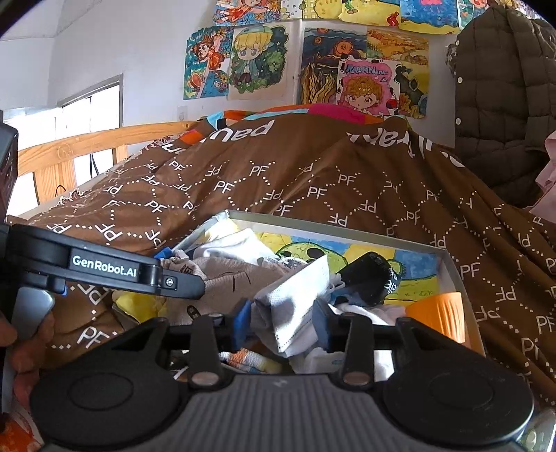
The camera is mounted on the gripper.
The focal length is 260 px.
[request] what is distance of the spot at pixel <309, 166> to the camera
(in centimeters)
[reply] 46.4 cm
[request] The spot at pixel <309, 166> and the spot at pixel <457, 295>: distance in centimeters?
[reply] 36.4 cm
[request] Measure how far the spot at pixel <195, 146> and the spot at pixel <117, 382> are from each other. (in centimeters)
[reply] 62.2 cm
